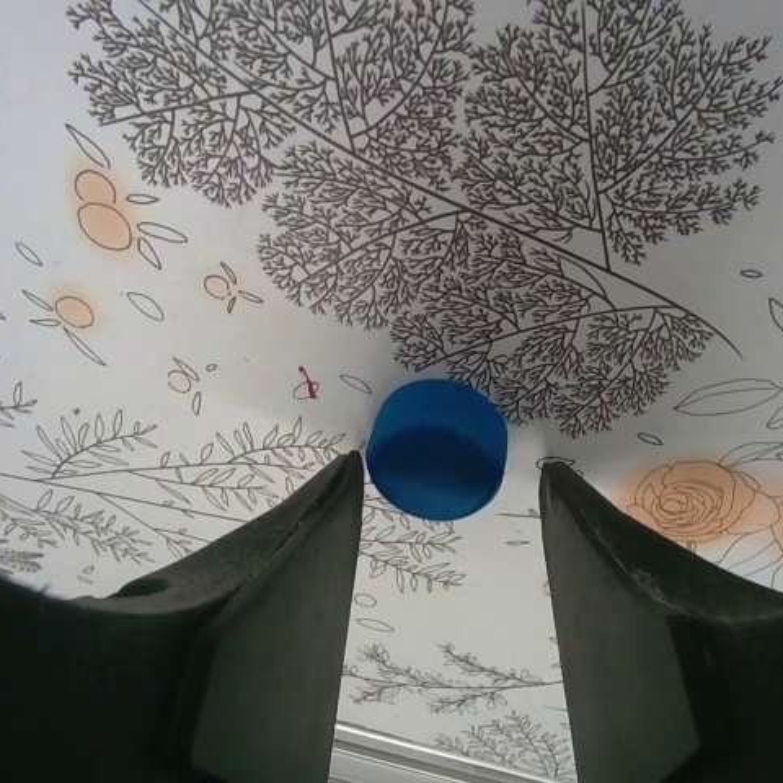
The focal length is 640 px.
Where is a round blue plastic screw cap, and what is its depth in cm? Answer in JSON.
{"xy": [439, 441], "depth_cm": 13.3}
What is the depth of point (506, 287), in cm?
12.7
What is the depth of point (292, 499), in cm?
11.3
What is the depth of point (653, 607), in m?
0.065
